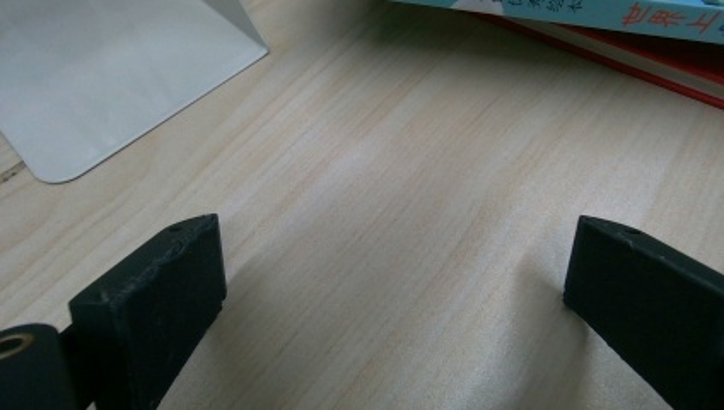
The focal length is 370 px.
**Please tell me the depth of the point at (168, 306) as seen from the camera. Measure in centimeters. Answer in a sentence.**
Judging by eye, the point at (168, 306) is 6 cm from the camera.

**Could you tell me how far apart the point at (205, 385) and the point at (507, 371) really are in centimeters? Answer in a sentence.**
As the crow flies, the point at (205, 385) to the point at (507, 371) is 7 cm.

**What's the camera depth reading for the point at (525, 287) in centimeters? Answer in a sentence.**
Relative to the camera, the point at (525, 287) sits at a depth of 10 cm.

**Of the point at (678, 79) and the point at (646, 241), which one is farther from the camera? Answer in a sentence.**
Between the point at (678, 79) and the point at (646, 241), the one that lies farther from the camera is the point at (678, 79).

**What's the range from the camera to the point at (205, 385) in centimeters? Answer in a sentence.**
Looking through the camera, the point at (205, 385) is about 9 cm away.

**Tell me the distance from the camera to the point at (507, 371). Measure in centimeters. Tell me briefly.**
The point at (507, 371) is at a depth of 9 cm.

